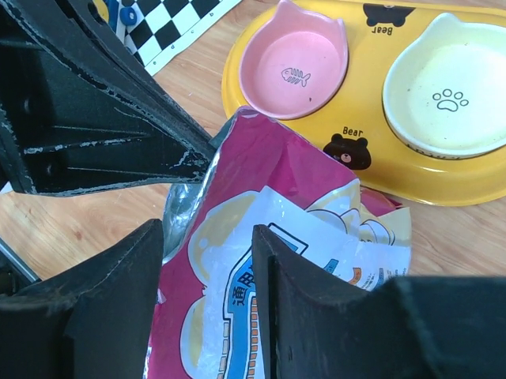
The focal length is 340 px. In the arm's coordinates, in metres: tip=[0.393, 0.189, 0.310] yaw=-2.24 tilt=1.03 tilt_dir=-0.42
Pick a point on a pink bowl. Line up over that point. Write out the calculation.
Pink bowl: pixel (293, 63)
Going straight down, the gripper lands at: (213, 228)
Offset right in the picture ≈ -0.007 m (measured in the arm's xy plane; from this camera angle, the point appears right of the landing spot)
Offset up in the picture ≈ 0.198 m
Picture right, in the arm's axes = (cos(yaw), sin(yaw)) = (cos(-2.24), sin(-2.24)) = (-0.620, -0.784)
Picture up, in the arm's axes = (-sin(yaw), cos(yaw)) = (0.784, -0.620)
Move = offset right × picture right + offset up × picture up = -0.007 × (-0.620, -0.784) + 0.198 × (0.784, -0.620) = (0.160, -0.117) m
New position = tip + move = (0.393, 0.189) + (0.160, -0.117) = (0.553, 0.072) m
Distance to move = √(0.160² + (-0.117)²) = 0.198 m
Lined up to begin with (within 0.02 m)? 0.198 ≥ 0.02, so no
